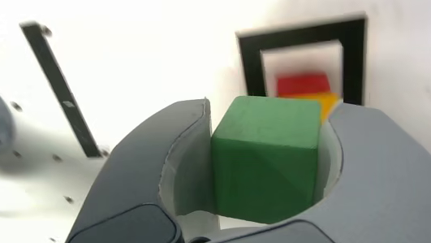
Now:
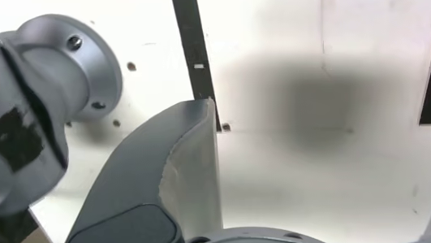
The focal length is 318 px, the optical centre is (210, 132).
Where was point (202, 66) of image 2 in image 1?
[71, 104]
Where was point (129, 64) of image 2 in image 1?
[15, 105]
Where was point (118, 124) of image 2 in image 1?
[19, 155]
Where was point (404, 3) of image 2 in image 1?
[208, 48]
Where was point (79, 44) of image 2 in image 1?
out of view
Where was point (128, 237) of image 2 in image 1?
on the gripper
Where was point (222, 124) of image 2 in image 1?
[102, 152]
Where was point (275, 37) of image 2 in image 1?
[120, 79]
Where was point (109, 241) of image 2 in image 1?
on the gripper
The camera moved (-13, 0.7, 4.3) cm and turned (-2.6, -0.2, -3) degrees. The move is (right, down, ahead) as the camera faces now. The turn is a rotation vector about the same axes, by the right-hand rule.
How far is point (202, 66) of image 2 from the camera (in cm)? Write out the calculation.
In image 1: (71, 104)
Lens distortion: small
Without the rotation = (71, 104) rotated by (2.6, 0.2, 3) degrees = (74, 82)
Shift in x = 74 - 202 = -128 px
Pixels from centre = 74 - 210 = -136 px
Depth = (focal length * move right - pixels from centre * move ahead) / shift = (318 * (-13) - (-136) * 4.3) / (-128) = (-4134 - (-584.8)) / (-128) = -3549.2 / (-128) = 27.7 cm
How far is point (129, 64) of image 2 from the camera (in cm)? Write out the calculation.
In image 1: (15, 105)
Lens distortion: small
Without the rotation = (15, 105) rotated by (2.6, 0.2, 3) degrees = (17, 80)
Shift in x = 17 - 129 = -112 px
Pixels from centre = 17 - 210 = -193 px
Depth = (focal length * move right - pixels from centre * move ahead) / shift = (318 * (-13) - (-193) * 4.3) / (-112) = (-4134 - (-829.9)) / (-112) = -3304.1 / (-112) = 29.5 cm
